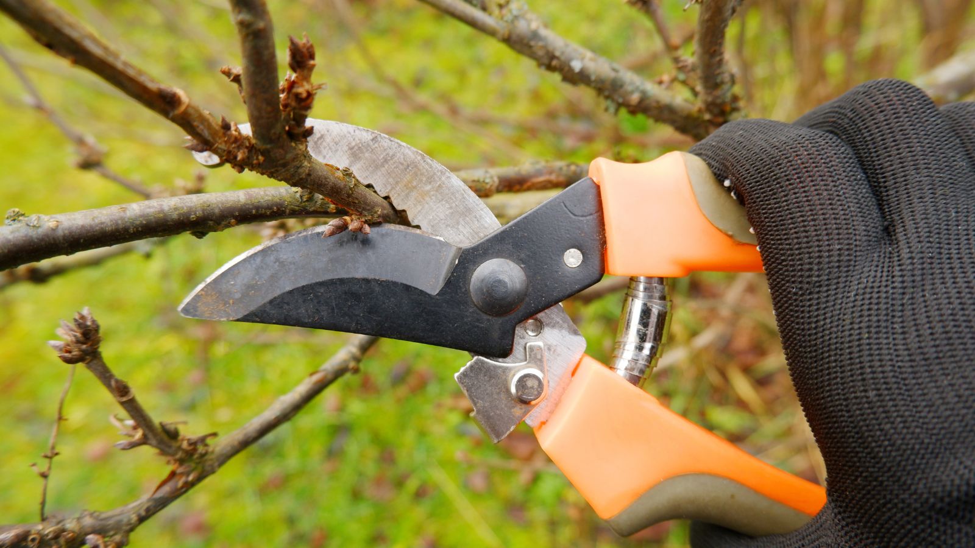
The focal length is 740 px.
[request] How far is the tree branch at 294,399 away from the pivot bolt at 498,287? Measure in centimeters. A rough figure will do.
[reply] 7 centimeters or so.
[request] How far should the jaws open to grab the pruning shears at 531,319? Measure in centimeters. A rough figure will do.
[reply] Just about 7 centimeters.
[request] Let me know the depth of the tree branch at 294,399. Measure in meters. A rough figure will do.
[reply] 0.20 meters, roughly.
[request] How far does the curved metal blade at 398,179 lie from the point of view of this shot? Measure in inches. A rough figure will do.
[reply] That's 7 inches.
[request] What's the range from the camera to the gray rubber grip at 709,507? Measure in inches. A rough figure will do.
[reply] Roughly 7 inches from the viewpoint.
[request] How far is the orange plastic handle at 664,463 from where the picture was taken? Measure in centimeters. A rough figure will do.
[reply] It's 18 centimeters away.
